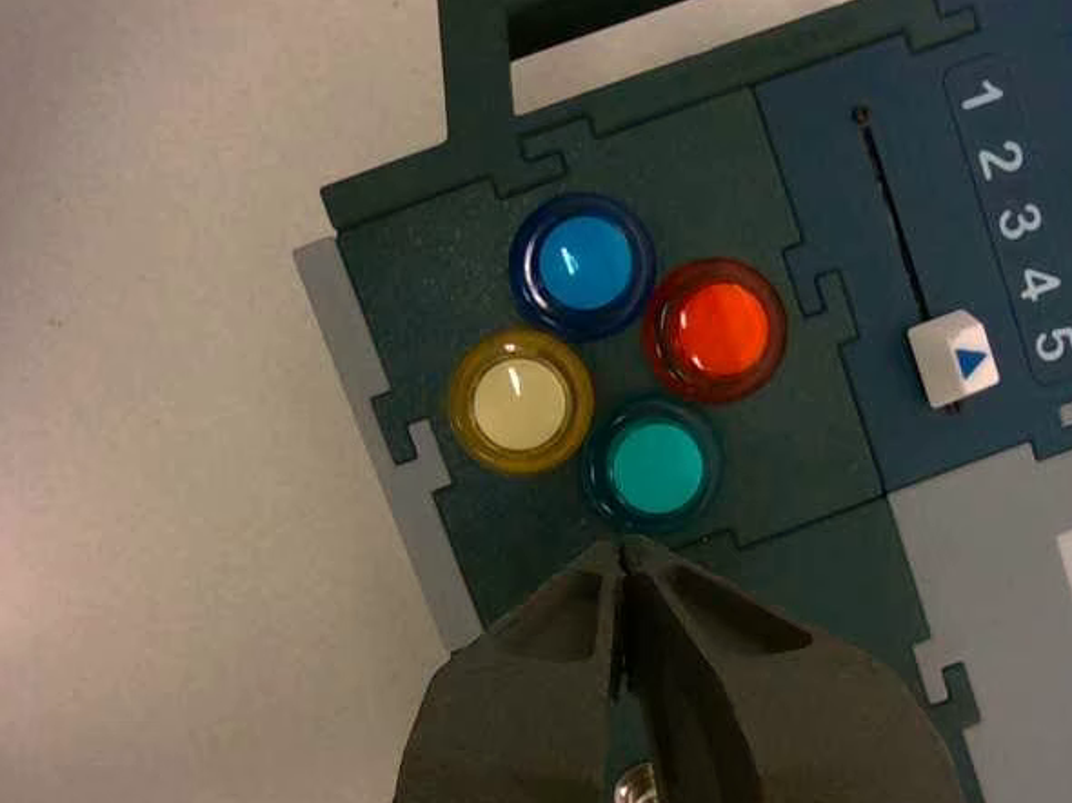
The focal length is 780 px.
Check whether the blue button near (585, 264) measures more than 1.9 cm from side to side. Yes
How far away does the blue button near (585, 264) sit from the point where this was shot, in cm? 16.6
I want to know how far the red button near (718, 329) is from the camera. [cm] 16.8
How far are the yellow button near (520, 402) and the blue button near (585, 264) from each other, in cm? 3.3
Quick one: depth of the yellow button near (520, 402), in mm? 169
